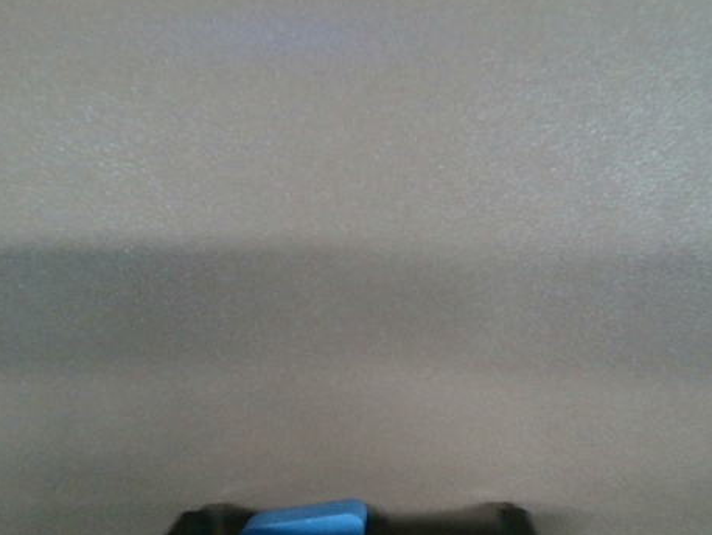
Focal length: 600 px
Looking at this photo, what's the depth of pixel x=269, y=52? around 14.4 cm
Please tell me the depth of pixel x=221, y=515 as seen from the camera. around 15.1 cm
how far is pixel x=221, y=515 from pixel x=617, y=199 in real life around 12.5 cm
